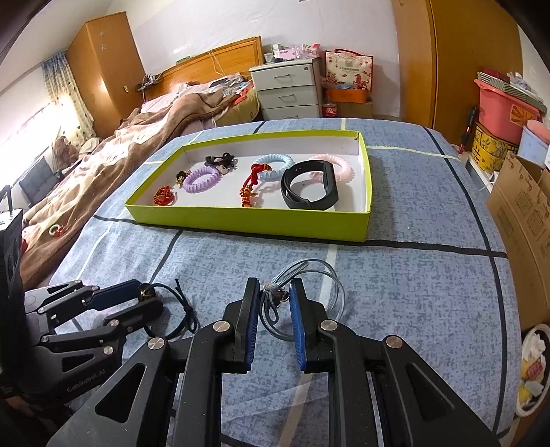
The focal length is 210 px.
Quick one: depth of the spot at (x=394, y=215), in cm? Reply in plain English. The distance between the lens and the spot at (x=394, y=215) is 17.4 centimetres.
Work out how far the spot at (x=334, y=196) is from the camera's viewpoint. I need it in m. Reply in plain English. In camera coordinates, the spot at (x=334, y=196) has a depth of 0.179 metres.
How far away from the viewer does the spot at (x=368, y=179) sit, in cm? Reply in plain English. The spot at (x=368, y=179) sits 17.1 centimetres from the camera.
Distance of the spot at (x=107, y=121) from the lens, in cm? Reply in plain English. The range from the camera to the spot at (x=107, y=121) is 165.4 centimetres.
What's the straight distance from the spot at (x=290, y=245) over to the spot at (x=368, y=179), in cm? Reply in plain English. distance from the spot at (x=290, y=245) to the spot at (x=368, y=179) is roughly 8.9 centimetres
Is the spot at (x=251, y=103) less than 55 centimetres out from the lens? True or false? False
